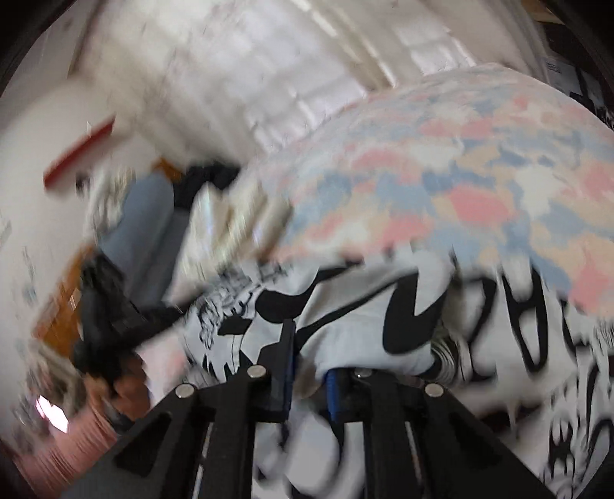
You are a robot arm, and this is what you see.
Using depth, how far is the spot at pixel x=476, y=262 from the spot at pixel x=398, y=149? 0.336 m
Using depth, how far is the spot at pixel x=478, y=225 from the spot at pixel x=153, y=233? 1.038 m
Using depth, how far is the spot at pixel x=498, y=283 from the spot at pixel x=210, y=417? 0.256 m
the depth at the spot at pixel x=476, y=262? 0.211 m
